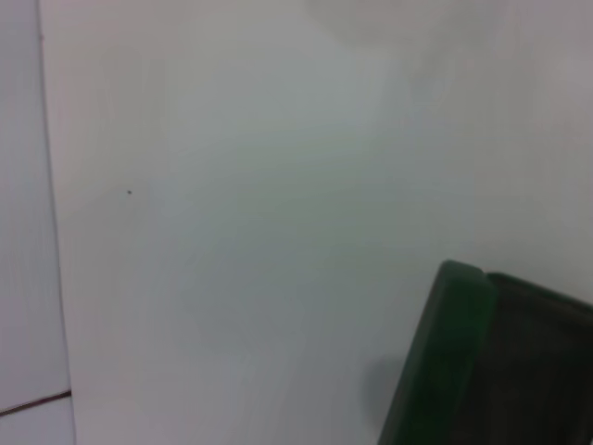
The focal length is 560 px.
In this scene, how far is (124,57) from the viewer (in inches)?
15.20

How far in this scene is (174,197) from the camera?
36.1 centimetres

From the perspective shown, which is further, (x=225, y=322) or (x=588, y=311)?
(x=225, y=322)

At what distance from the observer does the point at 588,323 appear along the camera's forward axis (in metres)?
0.246

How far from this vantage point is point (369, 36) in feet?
0.995

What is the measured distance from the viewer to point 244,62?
34.0 centimetres

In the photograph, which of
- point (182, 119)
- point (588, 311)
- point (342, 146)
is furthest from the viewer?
point (182, 119)

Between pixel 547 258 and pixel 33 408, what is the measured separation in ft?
1.115

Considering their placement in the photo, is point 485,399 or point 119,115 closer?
point 485,399

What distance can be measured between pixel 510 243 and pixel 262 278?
0.449ft

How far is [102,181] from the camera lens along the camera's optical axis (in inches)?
15.31

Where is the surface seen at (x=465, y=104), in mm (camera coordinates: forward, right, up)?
(278, 85, 59)

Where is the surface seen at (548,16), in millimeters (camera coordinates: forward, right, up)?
(262, 118, 96)

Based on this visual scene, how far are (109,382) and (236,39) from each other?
238 millimetres

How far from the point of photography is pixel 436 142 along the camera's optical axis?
0.283m

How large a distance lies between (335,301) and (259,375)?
0.066 m

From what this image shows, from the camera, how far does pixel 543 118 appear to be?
26.1 cm

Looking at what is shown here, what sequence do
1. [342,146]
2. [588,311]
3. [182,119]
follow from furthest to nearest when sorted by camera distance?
1. [182,119]
2. [342,146]
3. [588,311]

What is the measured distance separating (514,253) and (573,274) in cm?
2.6

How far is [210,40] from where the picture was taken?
0.353 metres

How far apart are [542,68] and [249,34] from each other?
165mm

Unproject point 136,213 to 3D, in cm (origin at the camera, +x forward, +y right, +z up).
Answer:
(37.4, -10.2, 0.8)

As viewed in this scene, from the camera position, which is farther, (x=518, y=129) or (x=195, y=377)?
(x=195, y=377)
